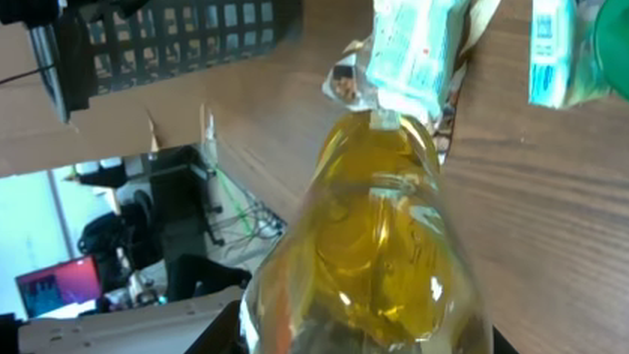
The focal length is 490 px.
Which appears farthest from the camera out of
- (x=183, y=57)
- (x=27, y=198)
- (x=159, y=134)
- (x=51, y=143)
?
(x=27, y=198)

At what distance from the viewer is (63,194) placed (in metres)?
3.580

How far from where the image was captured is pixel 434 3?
34.7 centimetres

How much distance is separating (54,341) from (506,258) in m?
0.372

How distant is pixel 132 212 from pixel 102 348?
337.0 centimetres

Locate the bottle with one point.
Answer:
(365, 228)

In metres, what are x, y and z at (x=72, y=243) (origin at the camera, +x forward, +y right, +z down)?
(3.721, -1.716, 0.473)

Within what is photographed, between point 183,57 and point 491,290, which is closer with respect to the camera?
point 491,290

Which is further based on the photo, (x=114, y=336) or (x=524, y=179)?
(x=114, y=336)

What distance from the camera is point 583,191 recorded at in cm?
32.3

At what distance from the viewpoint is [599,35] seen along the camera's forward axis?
0.207 metres

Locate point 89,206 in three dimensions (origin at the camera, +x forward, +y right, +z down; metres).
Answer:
(3.675, -1.590, 0.203)

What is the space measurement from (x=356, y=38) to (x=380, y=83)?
0.428 feet

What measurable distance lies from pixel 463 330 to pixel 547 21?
248 millimetres

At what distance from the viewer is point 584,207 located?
32.5 centimetres

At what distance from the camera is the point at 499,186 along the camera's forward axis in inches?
15.34

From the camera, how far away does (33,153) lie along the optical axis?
34.76 inches

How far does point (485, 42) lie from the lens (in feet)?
1.202
